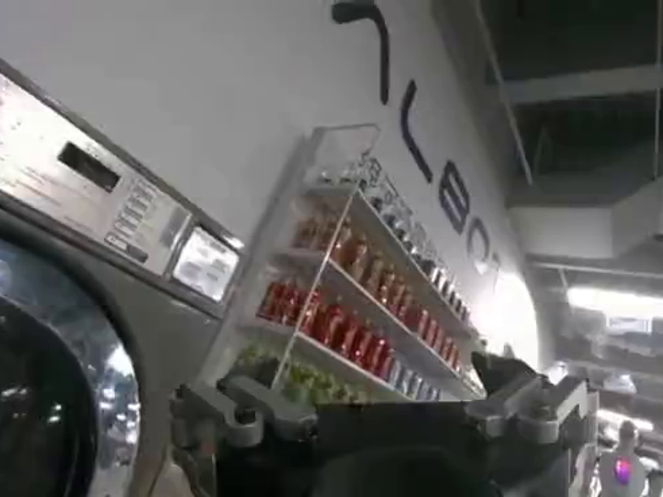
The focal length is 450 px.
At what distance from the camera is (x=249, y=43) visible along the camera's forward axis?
191.2cm

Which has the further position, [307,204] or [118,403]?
[307,204]

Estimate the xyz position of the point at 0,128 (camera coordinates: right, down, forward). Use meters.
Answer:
(-0.359, -0.130, 0.507)

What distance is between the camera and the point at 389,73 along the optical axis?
2.838 m

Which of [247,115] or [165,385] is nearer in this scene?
[165,385]

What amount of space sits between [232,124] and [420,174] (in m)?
1.756

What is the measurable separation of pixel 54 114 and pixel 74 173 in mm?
70

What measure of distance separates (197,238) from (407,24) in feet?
9.141

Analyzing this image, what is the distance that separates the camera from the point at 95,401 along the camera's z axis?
2.010 feet

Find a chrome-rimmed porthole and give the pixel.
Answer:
(15, 378)

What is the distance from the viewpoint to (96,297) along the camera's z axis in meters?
0.605

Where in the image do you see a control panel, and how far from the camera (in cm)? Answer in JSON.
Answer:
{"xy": [70, 168], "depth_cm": 56.4}

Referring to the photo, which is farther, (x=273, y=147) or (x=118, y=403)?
(x=273, y=147)

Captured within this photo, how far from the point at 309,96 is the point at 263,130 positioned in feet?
1.233

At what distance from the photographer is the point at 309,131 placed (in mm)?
2267

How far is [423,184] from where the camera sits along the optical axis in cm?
332.7

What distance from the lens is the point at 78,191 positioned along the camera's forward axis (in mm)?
575

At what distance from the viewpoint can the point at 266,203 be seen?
6.785 feet

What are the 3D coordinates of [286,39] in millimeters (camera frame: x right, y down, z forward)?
(-202, -959, 2087)
